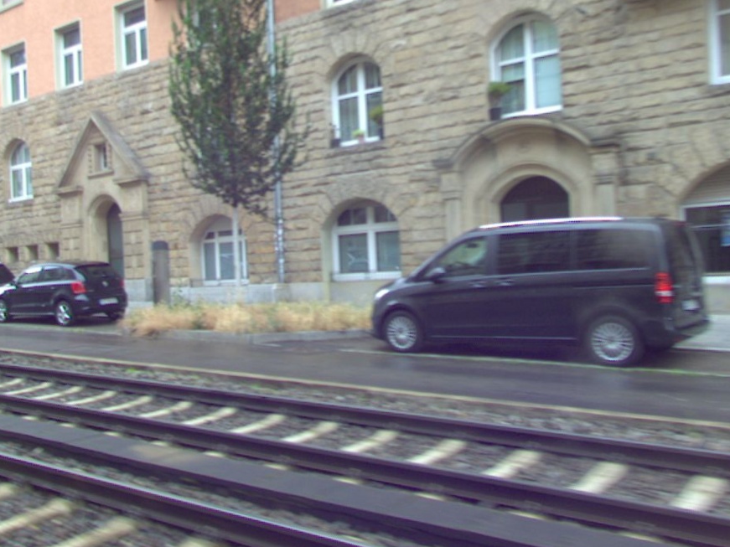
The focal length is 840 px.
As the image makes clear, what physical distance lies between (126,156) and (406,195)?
932cm

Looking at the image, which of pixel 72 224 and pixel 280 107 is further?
pixel 72 224

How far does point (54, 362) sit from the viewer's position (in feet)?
38.3

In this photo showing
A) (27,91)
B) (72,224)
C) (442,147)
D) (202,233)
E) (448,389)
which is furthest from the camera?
(27,91)

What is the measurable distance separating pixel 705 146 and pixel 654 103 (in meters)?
1.15

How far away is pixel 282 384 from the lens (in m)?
9.23

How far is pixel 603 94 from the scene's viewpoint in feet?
52.1

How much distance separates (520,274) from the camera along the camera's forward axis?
11.8m

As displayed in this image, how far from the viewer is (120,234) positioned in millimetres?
25660

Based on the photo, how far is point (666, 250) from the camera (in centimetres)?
1068

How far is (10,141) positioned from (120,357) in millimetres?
17398

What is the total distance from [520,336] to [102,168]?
1679cm

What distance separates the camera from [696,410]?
305 inches

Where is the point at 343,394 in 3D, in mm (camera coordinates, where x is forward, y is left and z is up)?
(8815, 242, -1230)

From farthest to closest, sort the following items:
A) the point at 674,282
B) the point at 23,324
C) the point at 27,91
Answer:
1. the point at 27,91
2. the point at 23,324
3. the point at 674,282

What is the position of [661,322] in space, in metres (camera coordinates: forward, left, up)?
(10.75, -3.62, -0.58)

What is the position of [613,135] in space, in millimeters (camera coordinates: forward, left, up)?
(15494, -4401, 2416)

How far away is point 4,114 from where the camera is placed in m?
27.4

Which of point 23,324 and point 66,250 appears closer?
point 23,324

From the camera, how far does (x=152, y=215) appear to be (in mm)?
23165

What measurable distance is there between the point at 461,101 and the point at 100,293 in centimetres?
898

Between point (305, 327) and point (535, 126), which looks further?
point (535, 126)

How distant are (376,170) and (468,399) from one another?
11.2 m
